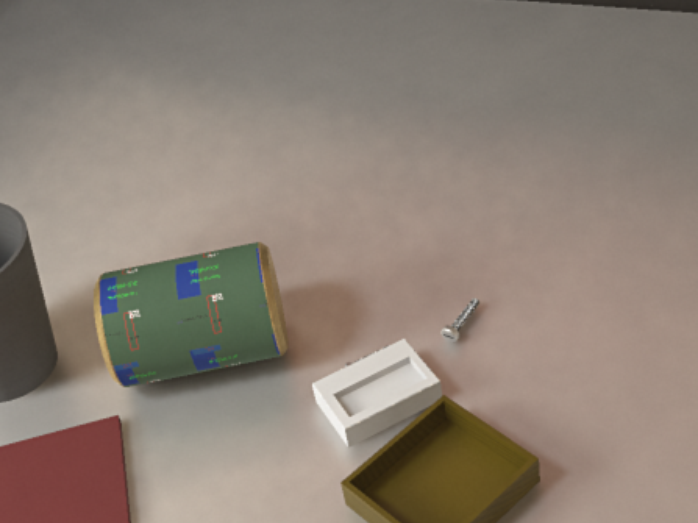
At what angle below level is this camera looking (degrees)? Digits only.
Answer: 41
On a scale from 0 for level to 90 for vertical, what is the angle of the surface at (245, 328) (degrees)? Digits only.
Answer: 72
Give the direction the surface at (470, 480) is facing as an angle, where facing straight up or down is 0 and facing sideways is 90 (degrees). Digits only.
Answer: 0
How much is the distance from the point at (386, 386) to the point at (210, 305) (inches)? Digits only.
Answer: 4.6
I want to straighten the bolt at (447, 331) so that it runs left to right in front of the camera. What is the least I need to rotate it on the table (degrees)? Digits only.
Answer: 55
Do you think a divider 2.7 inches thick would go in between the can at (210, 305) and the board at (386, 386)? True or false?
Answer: false
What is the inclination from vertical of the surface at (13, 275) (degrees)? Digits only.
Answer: 7
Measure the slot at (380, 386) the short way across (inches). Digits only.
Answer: 0.9
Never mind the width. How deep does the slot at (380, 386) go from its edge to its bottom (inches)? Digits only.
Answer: 0.2
